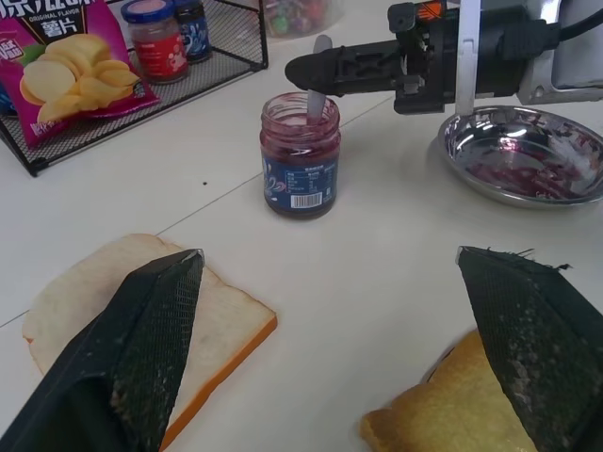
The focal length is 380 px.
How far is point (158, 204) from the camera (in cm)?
31.2
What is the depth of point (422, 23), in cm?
20.7
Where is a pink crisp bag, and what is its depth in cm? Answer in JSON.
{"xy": [68, 71], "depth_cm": 33.7}
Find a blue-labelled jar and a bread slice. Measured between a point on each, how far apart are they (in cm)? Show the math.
Blue-labelled jar: at (300, 151), depth: about 24.6 cm
Bread slice: at (459, 411), depth: about 17.3 cm
Difference in the image plane: about 15.5 cm
Depth difference = 24.6 - 17.3 = 7.3 cm
Distance = sqrt(difference in the image plane^2 + depth difference^2) = sqrt(15.5^2 + 7.3^2) = 17.1 cm
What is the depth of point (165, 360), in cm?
7.5
